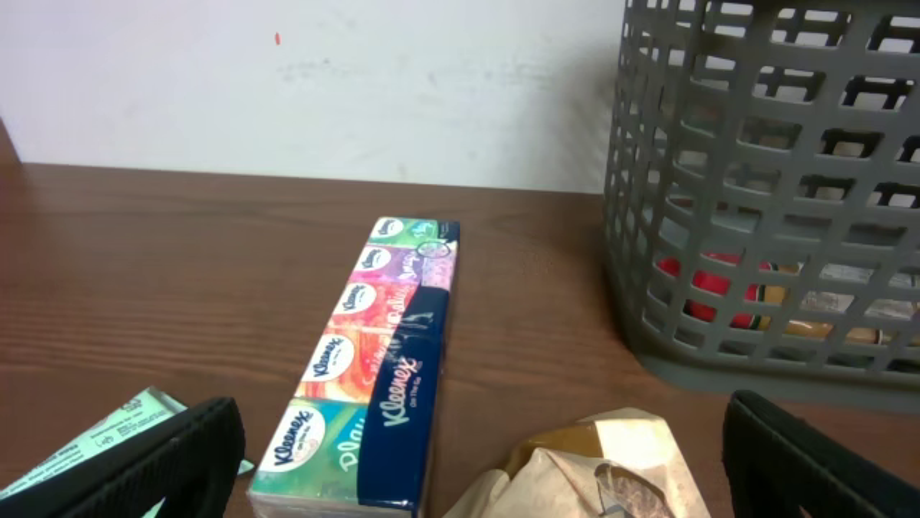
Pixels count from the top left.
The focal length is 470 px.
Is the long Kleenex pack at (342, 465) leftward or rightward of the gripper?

That's left.

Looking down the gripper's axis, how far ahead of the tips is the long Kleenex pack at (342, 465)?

The long Kleenex pack at (342, 465): 3.0 inches.

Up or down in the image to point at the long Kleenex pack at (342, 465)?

Down.

